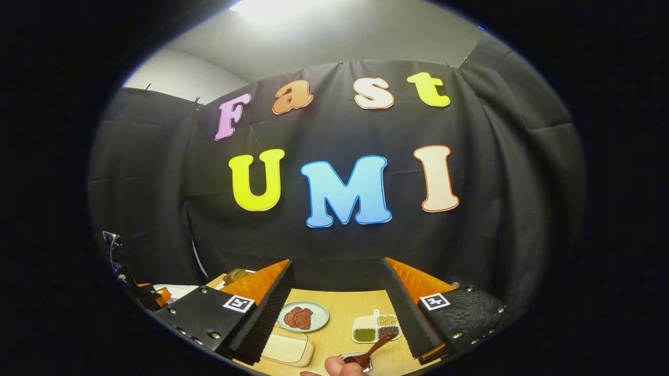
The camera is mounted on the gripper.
**Question:** The point at x=281, y=175 or the plate at x=302, y=316, which one's closer?
**Answer:** That's the plate at x=302, y=316.

**Question:** How far away does the counter at x=342, y=308 sit from the point where this was shot?
**Answer:** Roughly 48.7cm.

**Question:** If I'm looking through this camera, how far away is the point at x=362, y=71?
**Answer:** Maybe 65.8cm.

**Question:** How far does the camera sit from the point at x=304, y=202?
**Answer:** Looks like 65.1cm.

